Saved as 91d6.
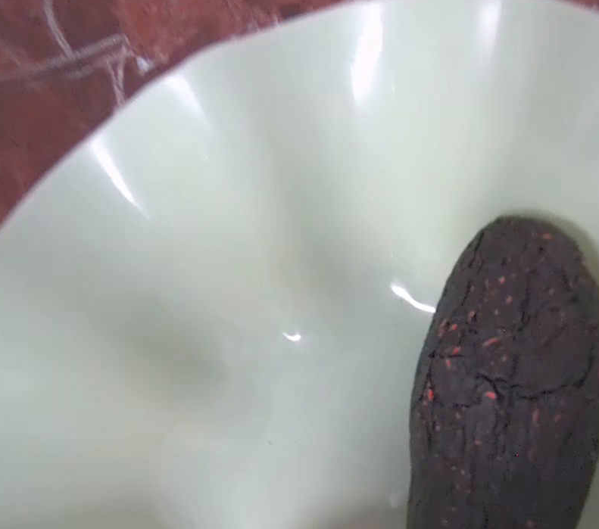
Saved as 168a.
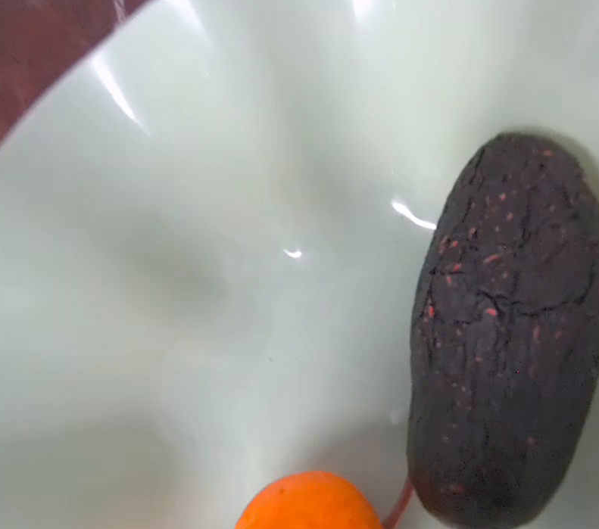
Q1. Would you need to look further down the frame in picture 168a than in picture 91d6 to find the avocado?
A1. No

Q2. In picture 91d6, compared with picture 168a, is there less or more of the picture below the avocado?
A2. Less

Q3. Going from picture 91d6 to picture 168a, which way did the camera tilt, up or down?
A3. Down

